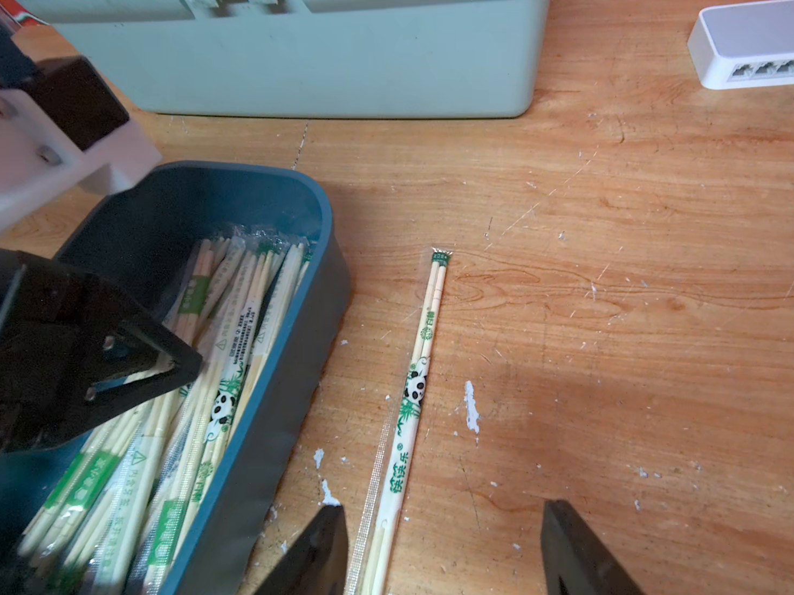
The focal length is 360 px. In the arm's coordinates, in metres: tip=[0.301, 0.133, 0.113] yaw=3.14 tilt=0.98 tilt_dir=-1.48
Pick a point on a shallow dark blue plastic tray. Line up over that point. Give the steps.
Shallow dark blue plastic tray: pixel (136, 239)
Where the gripper would land: (471, 527)
Error right in the picture ≈ -0.221 m
Error up in the picture ≈ 0.159 m
Picture right, in the arm's axes = (cos(yaw), sin(yaw)) = (cos(3.14), sin(3.14)) = (-1.000, 0.002)
Picture up, in the arm's axes = (-sin(yaw), cos(yaw)) = (-0.002, -1.000)
Move = error right × picture right + error up × picture up = -0.221 × (-1.000, 0.002) + 0.159 × (-0.002, -1.000) = (0.221, -0.159) m
Goal = tip + move = (0.301, 0.133) + (0.221, -0.159) = (0.522, -0.026) m
Distance to move = √(0.221² + (-0.159)²) = 0.272 m
Already lined up (within 0.02 m)? 0.272 ≥ 0.02, so no
